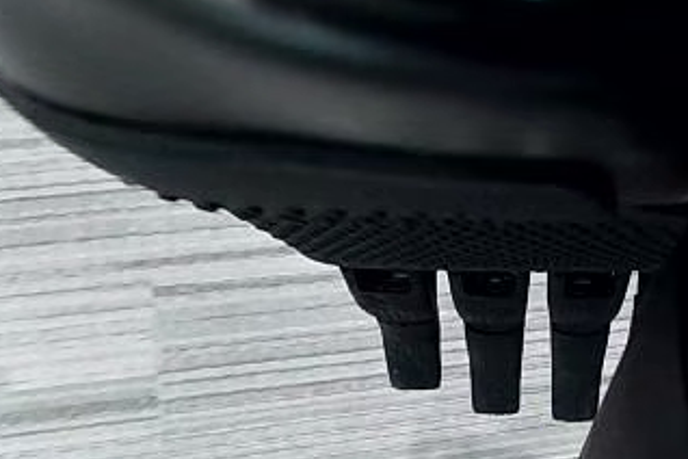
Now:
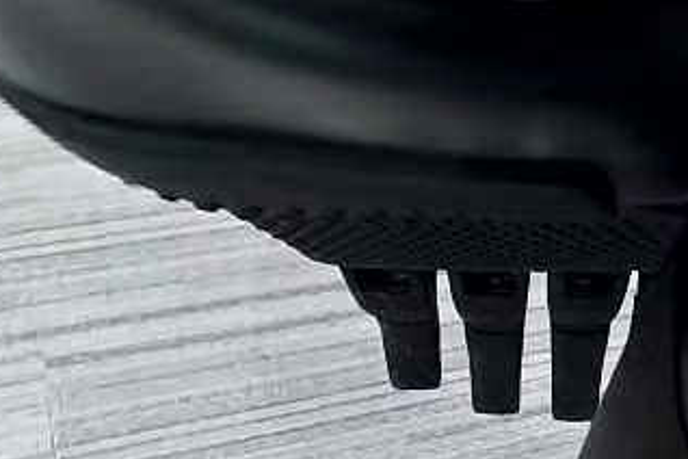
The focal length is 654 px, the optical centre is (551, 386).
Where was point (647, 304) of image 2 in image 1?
on the gripper
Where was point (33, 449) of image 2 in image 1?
[138, 371]
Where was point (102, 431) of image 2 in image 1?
[202, 361]
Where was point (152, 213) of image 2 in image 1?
hidden
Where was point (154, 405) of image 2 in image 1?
[250, 340]
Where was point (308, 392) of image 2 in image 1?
hidden
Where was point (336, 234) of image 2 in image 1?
on the gripper
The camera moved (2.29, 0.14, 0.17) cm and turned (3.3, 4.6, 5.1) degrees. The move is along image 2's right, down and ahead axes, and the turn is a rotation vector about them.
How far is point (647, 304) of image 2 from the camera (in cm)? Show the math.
Same point in image 1: it moves with the camera, so can't triangulate
Depth ≈ 6.8 cm
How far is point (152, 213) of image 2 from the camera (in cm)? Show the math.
Same point in image 1: hidden, so can't triangulate
Depth ≈ 58.9 cm
